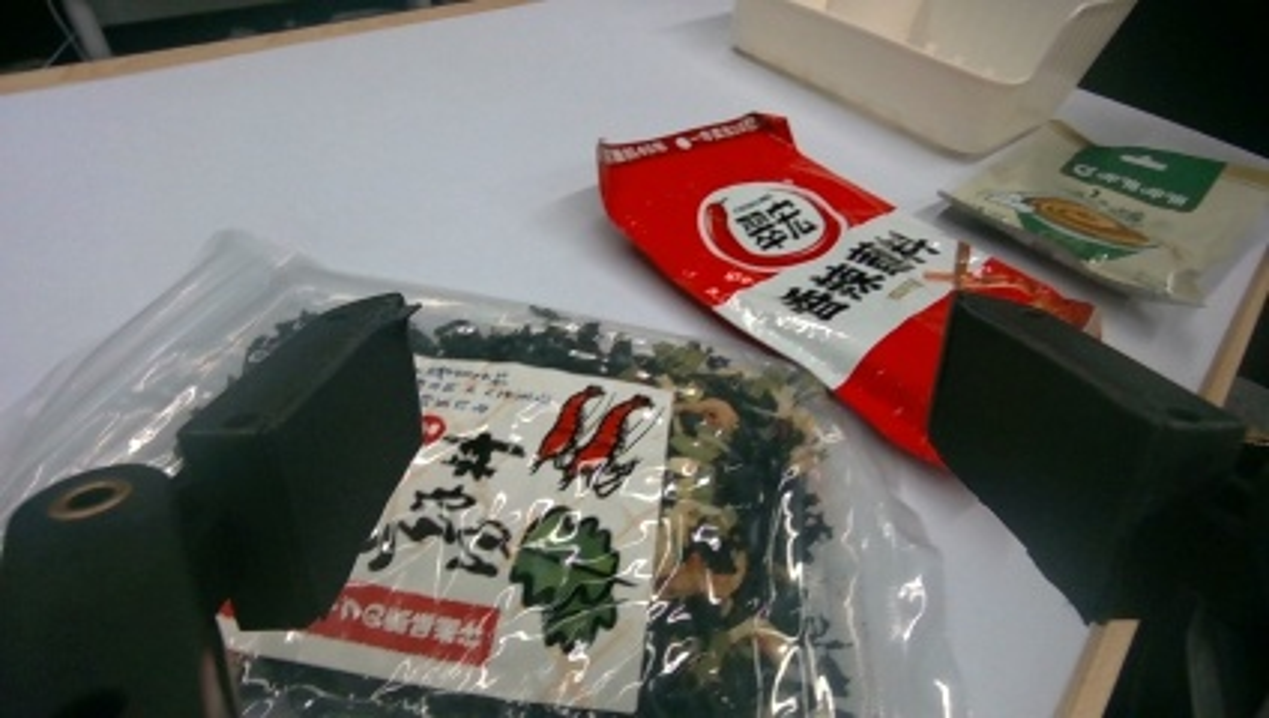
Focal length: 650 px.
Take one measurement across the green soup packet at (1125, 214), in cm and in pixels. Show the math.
Real size ≈ 16.6 cm
Opposite edges: (972, 178), (1248, 244)
Apparent size = √((1248 - 972)² + (244 - 178)²) = 284 px
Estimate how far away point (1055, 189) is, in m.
0.38
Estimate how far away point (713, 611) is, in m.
0.16
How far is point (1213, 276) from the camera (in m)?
0.35
